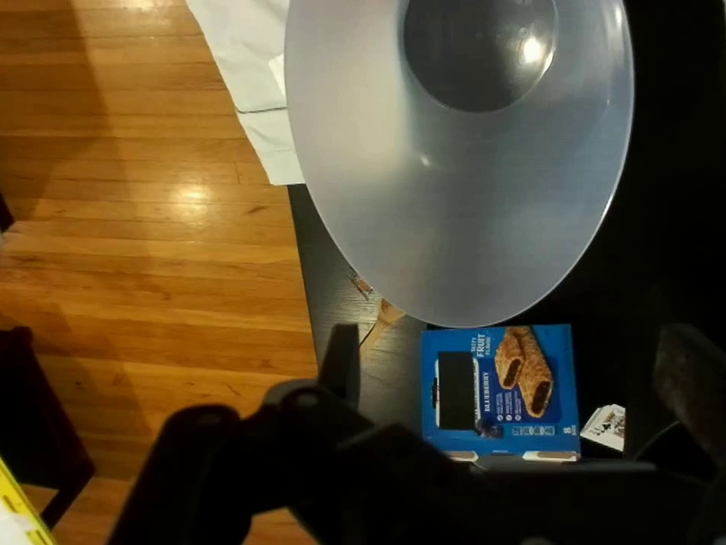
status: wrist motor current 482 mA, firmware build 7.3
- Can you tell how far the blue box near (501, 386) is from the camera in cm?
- 70.4 centimeters
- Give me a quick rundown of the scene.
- A dark tabletop holds a large translucent bowl, a blue box of blueberry snack bars, a few playing cards and a wooden utensil partly under the bowl. White fabric hangs at the table's edge, with a wood plank floor to the left. Dark gripper parts block the bottom of the view.
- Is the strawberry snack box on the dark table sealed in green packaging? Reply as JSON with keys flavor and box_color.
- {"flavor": "blueberry", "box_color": "blue"}
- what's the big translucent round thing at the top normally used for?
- holding or mixing food
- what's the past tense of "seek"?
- sought
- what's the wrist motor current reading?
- The wrist motor current is 482 mA.
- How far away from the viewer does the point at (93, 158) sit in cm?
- 165.7 centimeters
